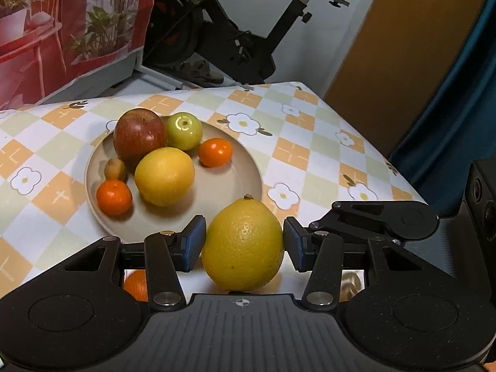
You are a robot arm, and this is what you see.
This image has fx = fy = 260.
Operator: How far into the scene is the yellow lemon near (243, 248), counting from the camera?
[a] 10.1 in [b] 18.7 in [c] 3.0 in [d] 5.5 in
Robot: [d]
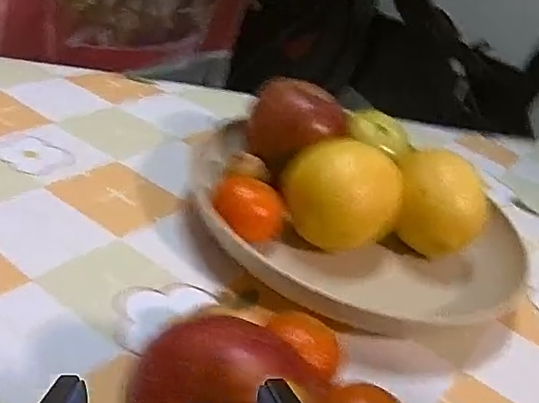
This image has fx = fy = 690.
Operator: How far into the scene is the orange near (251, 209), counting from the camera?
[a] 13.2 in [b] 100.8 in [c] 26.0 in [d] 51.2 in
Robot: [a]
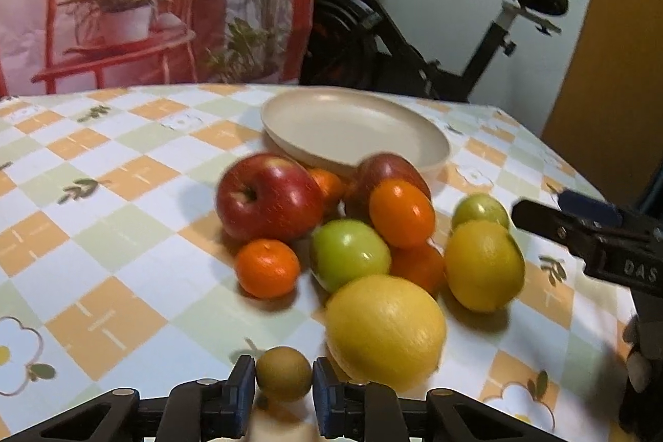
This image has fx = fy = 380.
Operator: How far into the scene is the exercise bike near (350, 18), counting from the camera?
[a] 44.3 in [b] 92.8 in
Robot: [a]
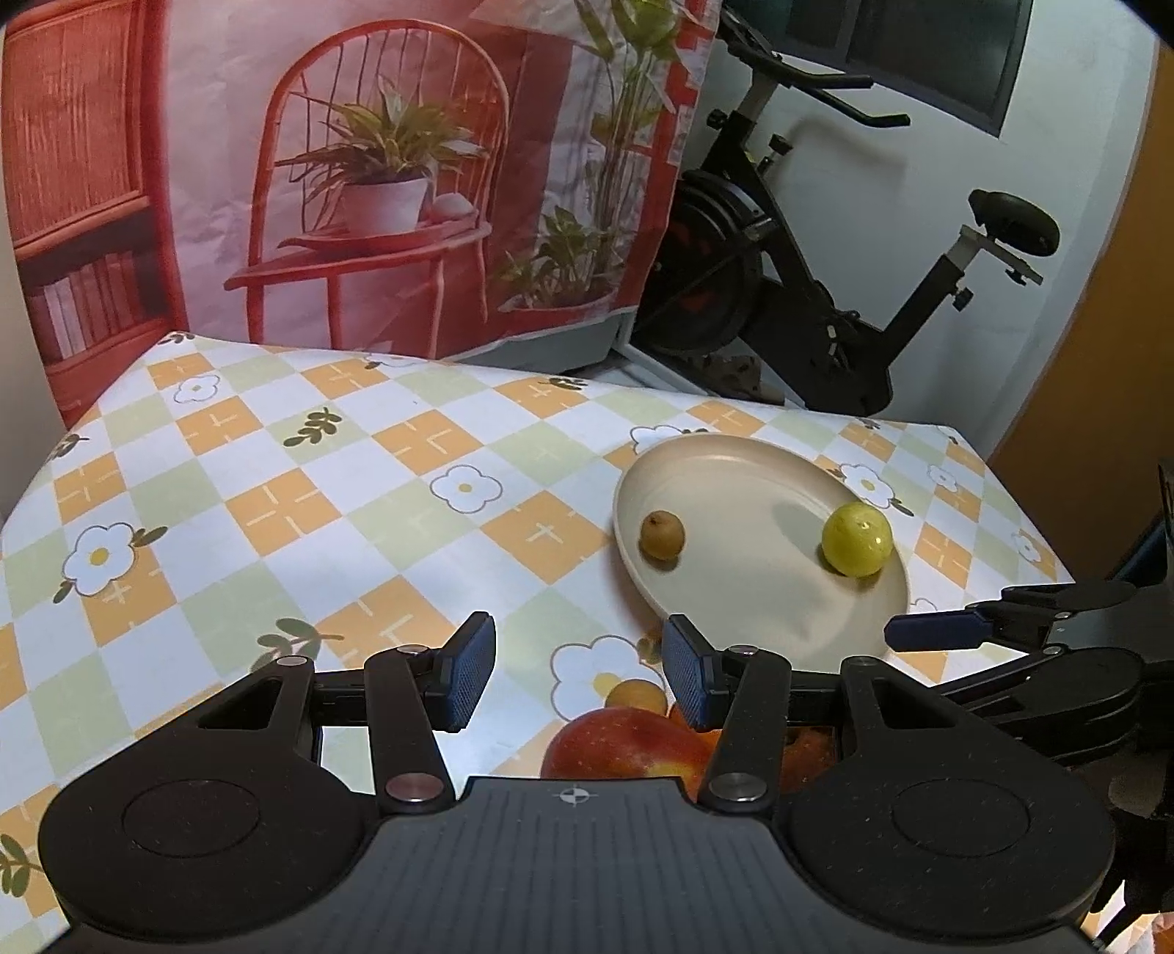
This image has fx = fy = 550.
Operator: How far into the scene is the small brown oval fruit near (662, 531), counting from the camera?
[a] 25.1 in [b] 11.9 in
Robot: [b]
